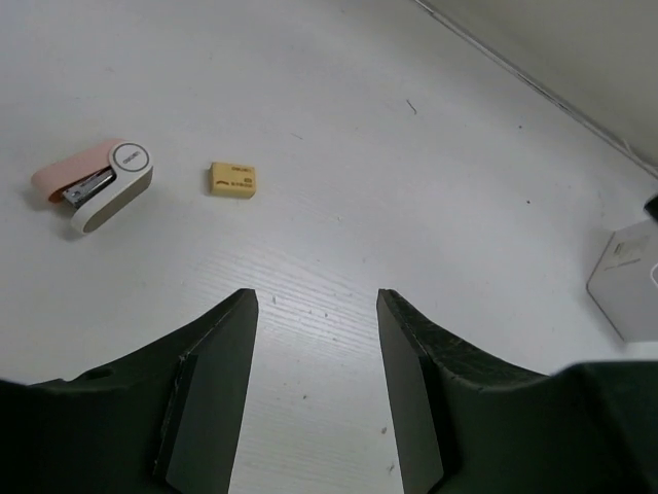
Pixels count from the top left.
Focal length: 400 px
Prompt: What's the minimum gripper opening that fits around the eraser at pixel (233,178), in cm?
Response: 3.4

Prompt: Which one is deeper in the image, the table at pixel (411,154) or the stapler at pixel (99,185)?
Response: table

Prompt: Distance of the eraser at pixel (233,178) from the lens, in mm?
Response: 299

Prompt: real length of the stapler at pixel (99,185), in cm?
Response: 5.6

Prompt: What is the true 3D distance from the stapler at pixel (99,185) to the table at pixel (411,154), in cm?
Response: 28.6

